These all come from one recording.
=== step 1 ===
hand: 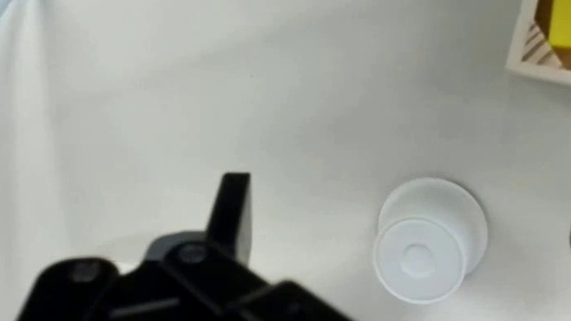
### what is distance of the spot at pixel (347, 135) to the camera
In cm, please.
29.4 cm

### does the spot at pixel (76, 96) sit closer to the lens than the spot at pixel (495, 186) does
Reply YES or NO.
NO

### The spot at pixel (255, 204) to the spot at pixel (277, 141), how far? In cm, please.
3.6 cm

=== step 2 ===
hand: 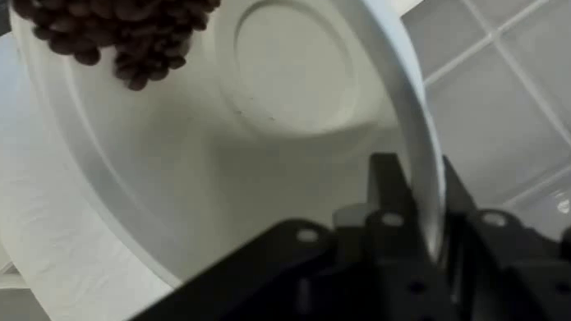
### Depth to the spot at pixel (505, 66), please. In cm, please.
39.1 cm

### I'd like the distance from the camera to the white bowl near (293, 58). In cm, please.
20.6 cm

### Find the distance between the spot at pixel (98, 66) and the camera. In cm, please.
21.9 cm

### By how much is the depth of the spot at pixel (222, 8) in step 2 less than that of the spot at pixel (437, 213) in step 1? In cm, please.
5.7 cm

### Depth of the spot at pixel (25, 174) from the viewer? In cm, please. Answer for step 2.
35.1 cm

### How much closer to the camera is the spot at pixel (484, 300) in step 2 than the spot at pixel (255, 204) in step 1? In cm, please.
20.3 cm

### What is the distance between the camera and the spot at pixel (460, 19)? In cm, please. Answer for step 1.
26.7 cm

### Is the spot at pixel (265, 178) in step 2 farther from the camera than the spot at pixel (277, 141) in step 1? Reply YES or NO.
NO

